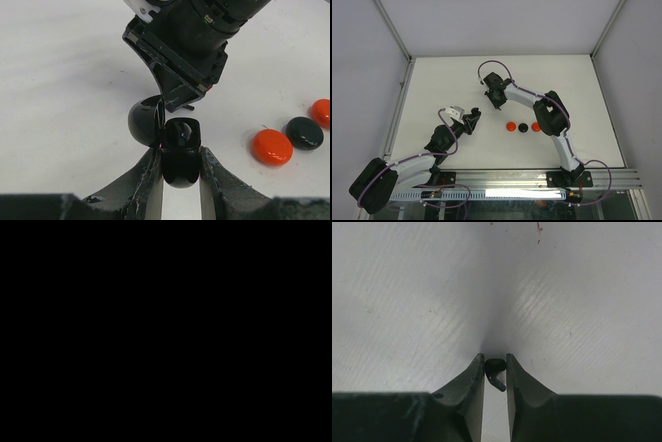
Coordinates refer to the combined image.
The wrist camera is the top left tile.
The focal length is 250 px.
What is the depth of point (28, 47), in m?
0.352
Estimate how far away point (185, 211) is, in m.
0.251
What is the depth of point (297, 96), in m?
0.394
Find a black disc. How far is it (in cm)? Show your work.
Location: (304, 133)
Edges: (293, 117), (315, 148)
Size in the image = sqrt((315 - 293)**2 + (148 - 117)**2) = 38 px
Actual size ~ 4.8 cm
Depth = focal length * actual size / size in the image = 250 * 4.8 / 38 = 31.6 cm
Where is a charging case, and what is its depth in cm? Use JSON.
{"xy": [181, 140], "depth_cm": 12.0}
